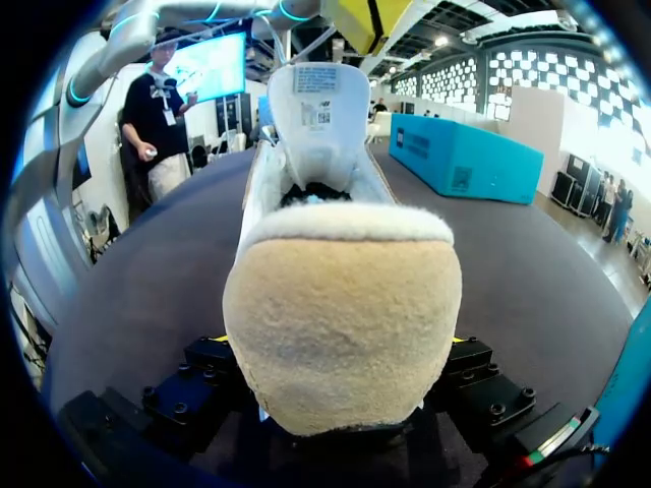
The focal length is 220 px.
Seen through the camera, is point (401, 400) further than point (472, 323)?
No

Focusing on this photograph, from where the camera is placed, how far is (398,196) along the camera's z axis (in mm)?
345

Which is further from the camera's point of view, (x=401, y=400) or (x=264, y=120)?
(x=264, y=120)

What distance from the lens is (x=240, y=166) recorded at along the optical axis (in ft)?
1.807

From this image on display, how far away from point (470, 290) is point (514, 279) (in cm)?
7.3

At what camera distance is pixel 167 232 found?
10.28 inches

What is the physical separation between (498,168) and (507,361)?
1.223 feet

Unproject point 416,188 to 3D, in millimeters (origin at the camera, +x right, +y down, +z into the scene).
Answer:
(147, -118, 380)

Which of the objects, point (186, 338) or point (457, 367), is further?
point (186, 338)

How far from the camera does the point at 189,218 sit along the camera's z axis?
29.4cm

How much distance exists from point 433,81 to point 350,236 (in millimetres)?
7514

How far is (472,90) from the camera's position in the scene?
3990mm

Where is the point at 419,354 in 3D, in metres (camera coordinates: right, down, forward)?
(0.021, 0.028, 0.050)

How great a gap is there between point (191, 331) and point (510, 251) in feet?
1.199

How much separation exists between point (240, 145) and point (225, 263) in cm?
411.3

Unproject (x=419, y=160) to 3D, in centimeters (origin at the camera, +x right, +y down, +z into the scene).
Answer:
(17.7, -19.9, 42.3)

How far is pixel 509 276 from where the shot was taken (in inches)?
7.29

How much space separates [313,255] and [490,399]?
2.76 inches

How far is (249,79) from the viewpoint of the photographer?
394.0cm

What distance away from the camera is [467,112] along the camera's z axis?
172.57 inches

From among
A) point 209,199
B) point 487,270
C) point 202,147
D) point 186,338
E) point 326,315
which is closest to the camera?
point 326,315

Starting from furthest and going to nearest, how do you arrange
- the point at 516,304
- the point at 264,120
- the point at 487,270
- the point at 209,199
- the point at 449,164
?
the point at 264,120 → the point at 209,199 → the point at 449,164 → the point at 487,270 → the point at 516,304

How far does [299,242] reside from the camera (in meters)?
0.047
